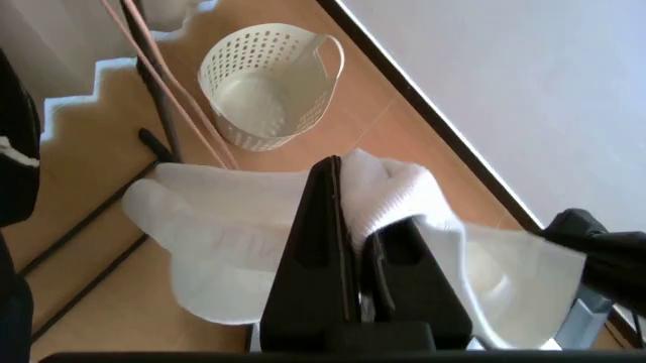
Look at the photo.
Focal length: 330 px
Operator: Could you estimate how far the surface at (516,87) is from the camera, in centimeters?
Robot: 120.2 cm.
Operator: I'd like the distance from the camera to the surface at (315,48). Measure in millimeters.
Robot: 1116 mm.
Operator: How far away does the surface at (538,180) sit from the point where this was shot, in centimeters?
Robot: 141.2 cm.
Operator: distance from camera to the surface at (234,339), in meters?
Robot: 1.154 m.
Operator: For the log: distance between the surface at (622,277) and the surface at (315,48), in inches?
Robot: 38.7 in.
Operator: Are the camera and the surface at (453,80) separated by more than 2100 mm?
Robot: No.
